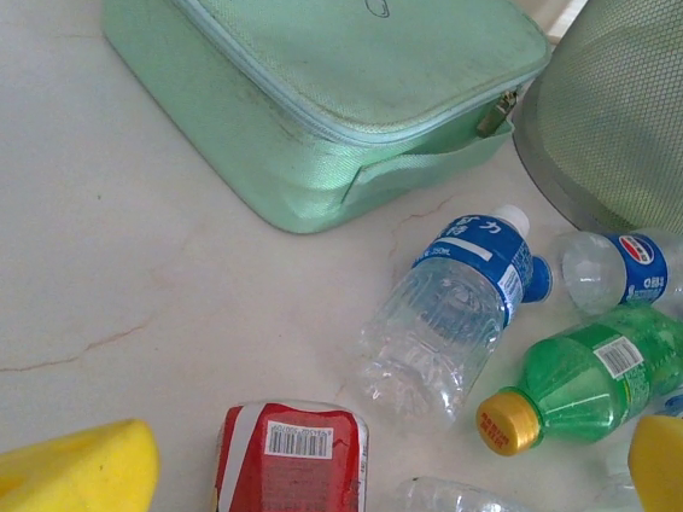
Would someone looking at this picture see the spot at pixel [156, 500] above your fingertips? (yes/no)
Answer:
No.
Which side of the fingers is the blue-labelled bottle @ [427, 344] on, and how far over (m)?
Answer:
That's 0.017 m to the right.
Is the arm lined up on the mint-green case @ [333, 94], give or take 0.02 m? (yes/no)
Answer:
No
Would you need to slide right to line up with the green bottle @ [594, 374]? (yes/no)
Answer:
Yes
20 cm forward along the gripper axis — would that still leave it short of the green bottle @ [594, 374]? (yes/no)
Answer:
No
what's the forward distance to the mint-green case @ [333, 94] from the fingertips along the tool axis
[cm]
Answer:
Estimated 17.6 cm.
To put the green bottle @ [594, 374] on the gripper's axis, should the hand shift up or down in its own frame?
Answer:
It's down.
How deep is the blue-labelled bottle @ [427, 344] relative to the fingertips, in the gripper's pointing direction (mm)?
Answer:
110 mm forward.
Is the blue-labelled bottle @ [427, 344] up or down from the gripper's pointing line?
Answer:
The gripper should go down.
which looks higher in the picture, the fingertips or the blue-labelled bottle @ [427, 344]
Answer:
The blue-labelled bottle @ [427, 344] is higher in the picture.
